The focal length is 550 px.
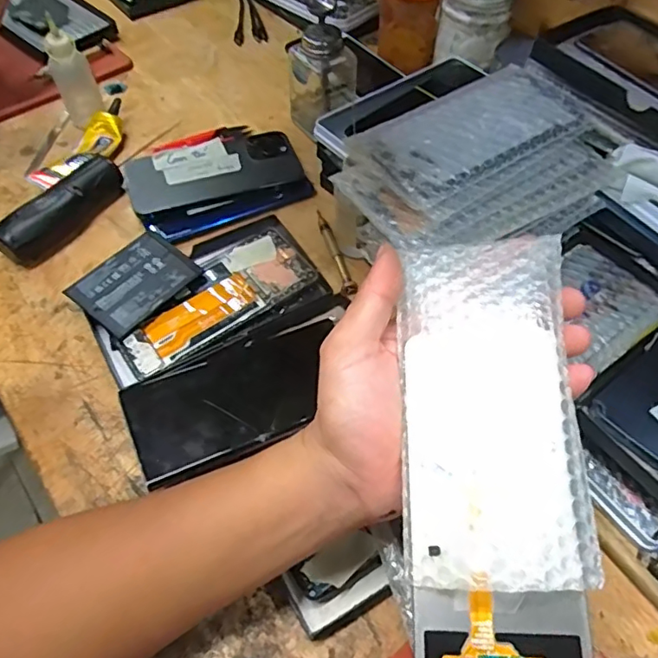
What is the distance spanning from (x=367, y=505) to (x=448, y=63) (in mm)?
441

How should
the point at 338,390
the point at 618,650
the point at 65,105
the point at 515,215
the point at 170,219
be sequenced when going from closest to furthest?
the point at 338,390
the point at 618,650
the point at 515,215
the point at 170,219
the point at 65,105

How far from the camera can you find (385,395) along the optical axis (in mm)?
254

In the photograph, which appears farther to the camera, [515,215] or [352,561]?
[515,215]

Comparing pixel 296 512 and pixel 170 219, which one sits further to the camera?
pixel 170 219

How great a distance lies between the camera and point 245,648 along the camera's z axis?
0.307 metres

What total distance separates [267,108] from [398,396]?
0.428 meters

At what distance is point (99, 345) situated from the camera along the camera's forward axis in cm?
41.0

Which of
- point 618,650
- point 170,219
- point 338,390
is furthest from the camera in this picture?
point 170,219

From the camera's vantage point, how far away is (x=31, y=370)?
1.325ft

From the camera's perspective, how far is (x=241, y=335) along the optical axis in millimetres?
411

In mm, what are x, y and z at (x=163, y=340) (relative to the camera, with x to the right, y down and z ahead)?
(-124, 9, 412)

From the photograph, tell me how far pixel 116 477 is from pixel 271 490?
151 mm

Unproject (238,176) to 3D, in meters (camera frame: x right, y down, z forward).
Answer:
(-0.082, -0.139, 0.503)

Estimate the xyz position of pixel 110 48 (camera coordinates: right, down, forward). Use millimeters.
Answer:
(-242, -311, 617)

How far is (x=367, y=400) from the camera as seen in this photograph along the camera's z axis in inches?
9.85

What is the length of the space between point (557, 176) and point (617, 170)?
55 millimetres

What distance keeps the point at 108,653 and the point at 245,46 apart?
0.616m

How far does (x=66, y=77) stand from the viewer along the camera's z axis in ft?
1.704

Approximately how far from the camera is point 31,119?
1.794 feet

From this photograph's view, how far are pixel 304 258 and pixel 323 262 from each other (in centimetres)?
2.9

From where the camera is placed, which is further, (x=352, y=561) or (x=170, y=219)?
(x=170, y=219)

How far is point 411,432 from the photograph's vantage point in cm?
26.2
